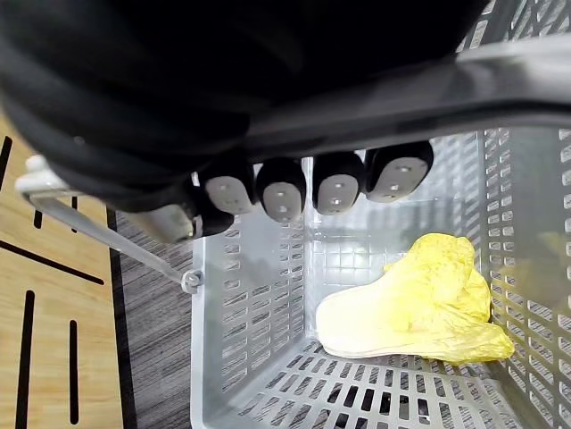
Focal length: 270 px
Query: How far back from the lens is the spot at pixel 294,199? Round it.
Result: roughly 9 cm
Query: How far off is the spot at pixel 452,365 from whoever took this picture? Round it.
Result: roughly 24 cm
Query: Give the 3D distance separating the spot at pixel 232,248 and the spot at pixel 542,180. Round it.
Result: roughly 22 cm
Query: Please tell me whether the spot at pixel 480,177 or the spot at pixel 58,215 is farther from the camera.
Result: the spot at pixel 480,177
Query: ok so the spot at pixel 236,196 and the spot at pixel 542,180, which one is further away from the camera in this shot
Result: the spot at pixel 542,180
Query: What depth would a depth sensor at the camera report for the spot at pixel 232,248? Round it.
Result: roughly 23 cm
